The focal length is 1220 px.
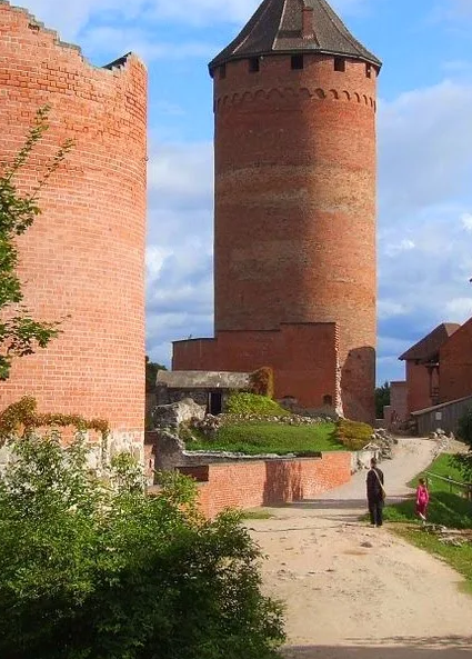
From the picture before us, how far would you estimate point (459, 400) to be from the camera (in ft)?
166

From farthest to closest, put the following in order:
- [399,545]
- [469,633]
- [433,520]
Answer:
1. [433,520]
2. [399,545]
3. [469,633]

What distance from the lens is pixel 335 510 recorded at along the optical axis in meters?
27.8

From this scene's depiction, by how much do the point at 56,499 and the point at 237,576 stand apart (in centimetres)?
189

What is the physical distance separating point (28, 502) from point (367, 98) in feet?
141

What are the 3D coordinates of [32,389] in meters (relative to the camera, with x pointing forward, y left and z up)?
(15.43, 2.55, -0.75)

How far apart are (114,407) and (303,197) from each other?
114 feet

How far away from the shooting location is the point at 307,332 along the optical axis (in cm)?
4899

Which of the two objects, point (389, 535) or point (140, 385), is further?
point (389, 535)

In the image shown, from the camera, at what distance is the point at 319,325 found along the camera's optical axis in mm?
48905

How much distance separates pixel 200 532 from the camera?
10328mm

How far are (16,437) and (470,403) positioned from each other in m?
36.6

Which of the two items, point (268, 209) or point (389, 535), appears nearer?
point (389, 535)

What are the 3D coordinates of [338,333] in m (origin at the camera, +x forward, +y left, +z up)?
(49.68, -4.17, -0.18)

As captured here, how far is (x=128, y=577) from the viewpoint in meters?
10.0

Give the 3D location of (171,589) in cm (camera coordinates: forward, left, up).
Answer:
(1012, 53, -215)

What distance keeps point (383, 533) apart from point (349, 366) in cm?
2766

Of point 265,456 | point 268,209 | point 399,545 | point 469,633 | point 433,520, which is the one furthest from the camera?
point 268,209

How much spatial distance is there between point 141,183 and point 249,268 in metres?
34.1

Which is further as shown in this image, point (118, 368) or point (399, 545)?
point (399, 545)

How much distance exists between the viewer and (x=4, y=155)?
15.2m

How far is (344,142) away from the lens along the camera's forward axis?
51007 millimetres

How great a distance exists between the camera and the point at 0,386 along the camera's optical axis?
49.9 feet
